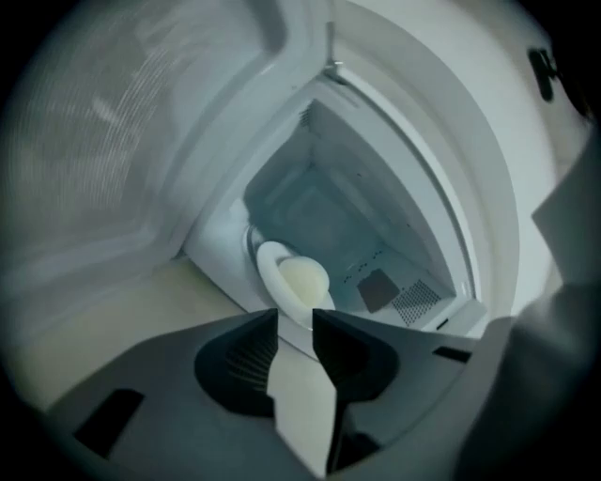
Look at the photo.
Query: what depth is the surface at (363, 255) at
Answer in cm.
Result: around 37 cm
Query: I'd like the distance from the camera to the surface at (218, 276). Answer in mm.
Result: around 143 mm
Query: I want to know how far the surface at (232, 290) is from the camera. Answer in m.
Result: around 0.15 m
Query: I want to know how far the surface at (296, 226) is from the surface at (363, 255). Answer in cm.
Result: around 20 cm
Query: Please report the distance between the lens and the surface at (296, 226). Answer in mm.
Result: around 372 mm
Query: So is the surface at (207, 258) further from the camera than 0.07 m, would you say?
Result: yes
